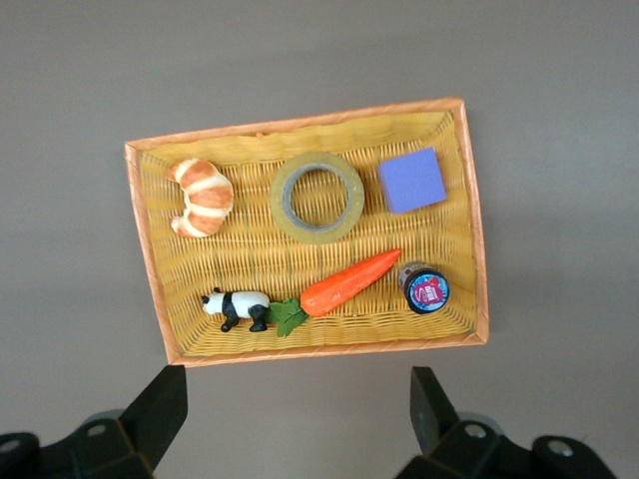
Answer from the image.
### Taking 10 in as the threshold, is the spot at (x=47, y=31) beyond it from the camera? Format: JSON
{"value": true}

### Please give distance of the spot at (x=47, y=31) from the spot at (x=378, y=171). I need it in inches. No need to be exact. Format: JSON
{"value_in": 19}

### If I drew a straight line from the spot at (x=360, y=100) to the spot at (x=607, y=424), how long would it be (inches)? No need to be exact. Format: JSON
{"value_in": 21}

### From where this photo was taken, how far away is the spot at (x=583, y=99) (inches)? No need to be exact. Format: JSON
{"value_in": 18}

